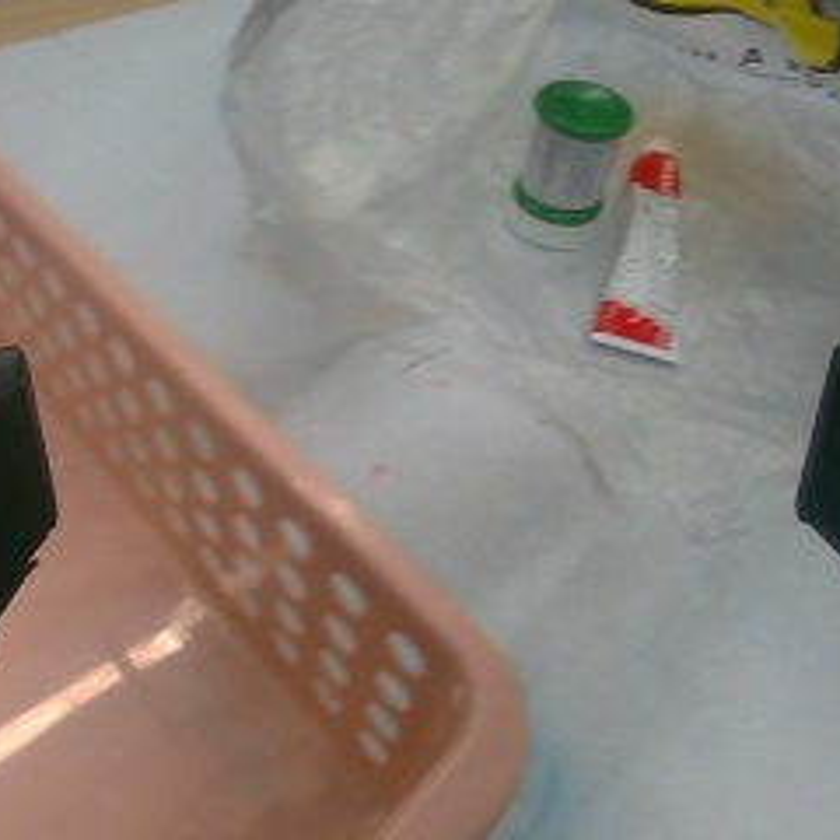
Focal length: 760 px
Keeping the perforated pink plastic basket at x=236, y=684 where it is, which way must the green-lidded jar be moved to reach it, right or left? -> left
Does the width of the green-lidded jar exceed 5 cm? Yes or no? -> no
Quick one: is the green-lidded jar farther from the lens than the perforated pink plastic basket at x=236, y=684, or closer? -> farther
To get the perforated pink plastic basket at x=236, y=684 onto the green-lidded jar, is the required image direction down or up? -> up
